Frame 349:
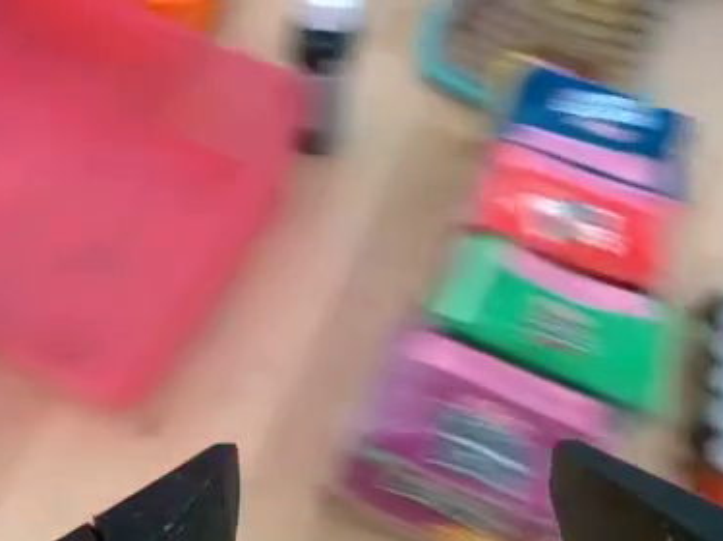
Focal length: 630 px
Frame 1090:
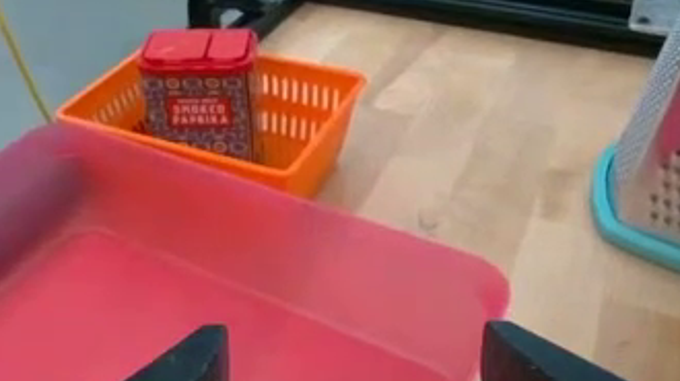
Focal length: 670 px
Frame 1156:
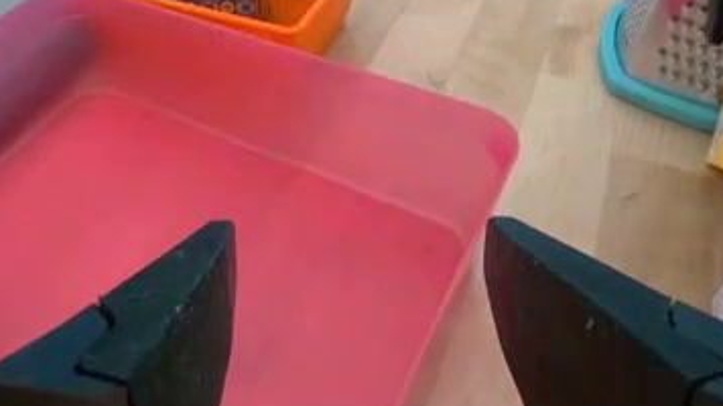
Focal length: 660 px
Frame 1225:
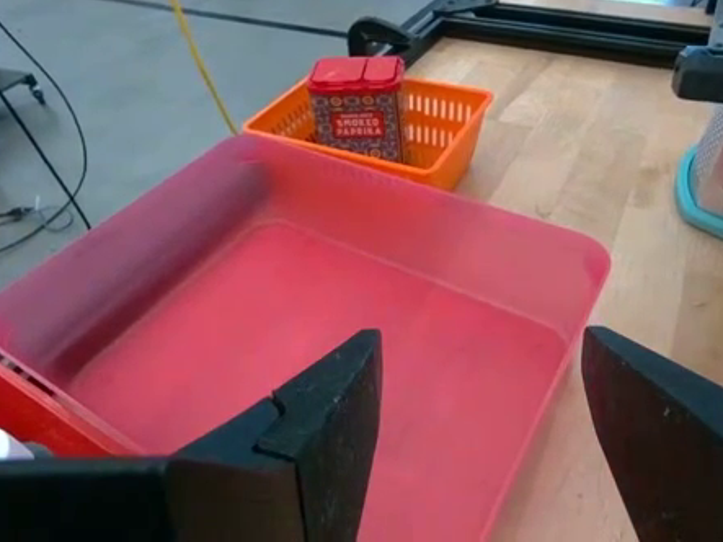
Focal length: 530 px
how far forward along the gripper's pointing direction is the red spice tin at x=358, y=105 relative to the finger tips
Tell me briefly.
Roughly 28.3 cm ahead of the tips.
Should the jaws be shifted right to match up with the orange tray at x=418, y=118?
No
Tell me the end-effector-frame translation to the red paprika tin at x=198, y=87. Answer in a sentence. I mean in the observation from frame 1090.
The move is 6.3 cm left, 0.2 cm up and 28.4 cm forward.
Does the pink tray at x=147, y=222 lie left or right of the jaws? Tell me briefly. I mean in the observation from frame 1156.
Left.
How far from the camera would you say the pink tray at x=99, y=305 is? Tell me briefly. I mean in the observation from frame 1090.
About 34.2 cm.
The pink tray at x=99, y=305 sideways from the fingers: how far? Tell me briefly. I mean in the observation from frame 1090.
Looks like 10.8 cm left.
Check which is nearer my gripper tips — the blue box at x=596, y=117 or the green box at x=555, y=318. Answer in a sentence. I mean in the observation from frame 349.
The answer is the green box.
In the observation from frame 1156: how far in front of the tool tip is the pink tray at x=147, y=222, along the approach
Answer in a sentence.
It's 18.1 cm.
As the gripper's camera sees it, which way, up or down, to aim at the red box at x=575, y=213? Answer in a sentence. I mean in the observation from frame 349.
It has to go up to point at the red box at x=575, y=213.
